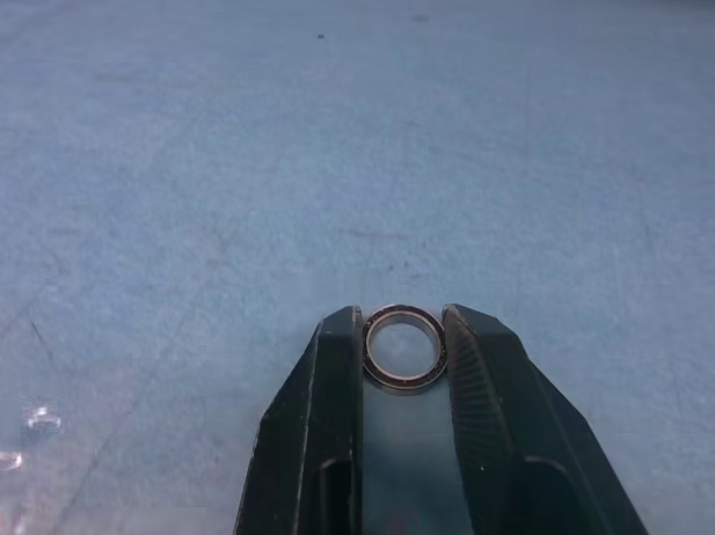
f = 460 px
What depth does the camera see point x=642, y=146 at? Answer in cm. 15.9
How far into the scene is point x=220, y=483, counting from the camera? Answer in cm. 8.3
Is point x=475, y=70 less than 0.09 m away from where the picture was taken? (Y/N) N
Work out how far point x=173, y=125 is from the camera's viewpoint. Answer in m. 0.149
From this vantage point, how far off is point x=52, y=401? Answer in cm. 9.0
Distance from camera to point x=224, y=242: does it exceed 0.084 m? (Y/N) Y
